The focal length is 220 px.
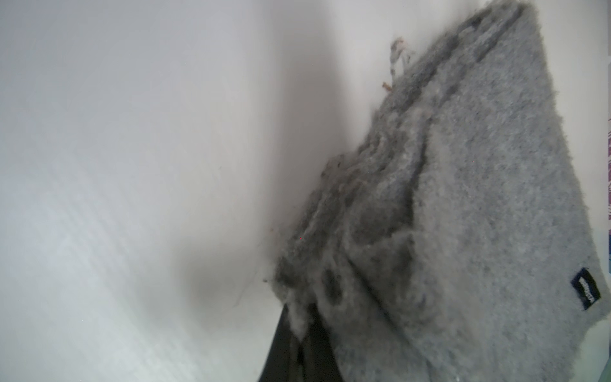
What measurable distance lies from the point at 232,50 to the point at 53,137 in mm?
73

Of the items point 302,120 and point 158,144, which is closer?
point 158,144

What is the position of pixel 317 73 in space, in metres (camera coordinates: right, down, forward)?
(0.006, -0.058, 0.113)

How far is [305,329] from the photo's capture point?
0.248 feet

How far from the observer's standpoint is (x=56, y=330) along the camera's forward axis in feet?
0.256

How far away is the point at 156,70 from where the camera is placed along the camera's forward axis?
8.4 cm

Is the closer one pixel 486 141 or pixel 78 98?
pixel 78 98

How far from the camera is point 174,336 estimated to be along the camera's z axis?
3.83 inches

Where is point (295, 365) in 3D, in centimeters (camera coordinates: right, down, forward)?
(-0.3, 5.1, 6.8)

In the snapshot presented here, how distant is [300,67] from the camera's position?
0.358 feet

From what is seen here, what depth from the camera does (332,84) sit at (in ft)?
0.385

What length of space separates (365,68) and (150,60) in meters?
0.106

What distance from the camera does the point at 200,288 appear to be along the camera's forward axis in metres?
0.100

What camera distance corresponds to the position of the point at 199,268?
0.099m

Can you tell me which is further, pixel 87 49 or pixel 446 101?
pixel 446 101

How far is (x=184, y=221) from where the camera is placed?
0.094 metres

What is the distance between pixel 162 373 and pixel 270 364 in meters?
0.070

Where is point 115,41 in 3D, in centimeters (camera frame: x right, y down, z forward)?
(-7.1, -5.2, 7.8)

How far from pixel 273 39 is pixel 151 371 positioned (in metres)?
0.151

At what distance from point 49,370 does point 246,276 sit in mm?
75

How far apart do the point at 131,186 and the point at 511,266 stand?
199mm
